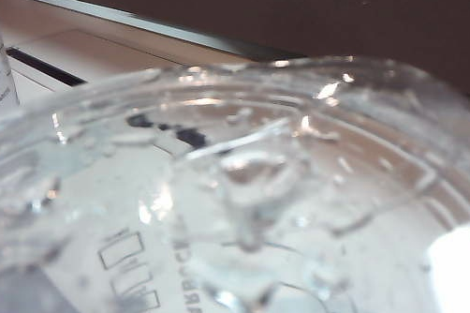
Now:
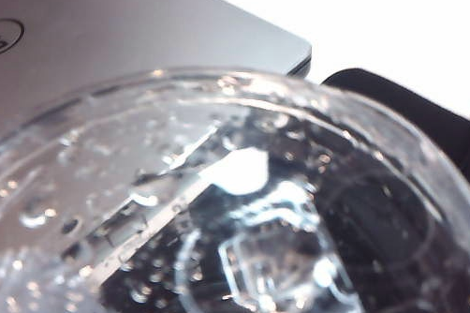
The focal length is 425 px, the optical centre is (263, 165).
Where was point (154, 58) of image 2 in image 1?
out of view
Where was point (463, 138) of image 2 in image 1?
out of view
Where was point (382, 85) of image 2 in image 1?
out of view
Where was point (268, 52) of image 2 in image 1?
out of view
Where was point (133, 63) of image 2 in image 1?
out of view
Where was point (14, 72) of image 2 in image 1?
out of view
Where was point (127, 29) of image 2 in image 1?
out of view
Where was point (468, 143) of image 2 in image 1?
out of view
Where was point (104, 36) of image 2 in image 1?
out of view
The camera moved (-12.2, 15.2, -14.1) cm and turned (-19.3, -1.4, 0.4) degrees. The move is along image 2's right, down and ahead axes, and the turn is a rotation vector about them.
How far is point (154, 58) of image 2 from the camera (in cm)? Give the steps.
Same point in image 1: out of view, so can't triangulate
Estimated depth ≈ 24.2 cm
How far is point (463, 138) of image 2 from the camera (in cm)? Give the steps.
Same point in image 1: out of view, so can't triangulate
Estimated depth ≈ 21.0 cm
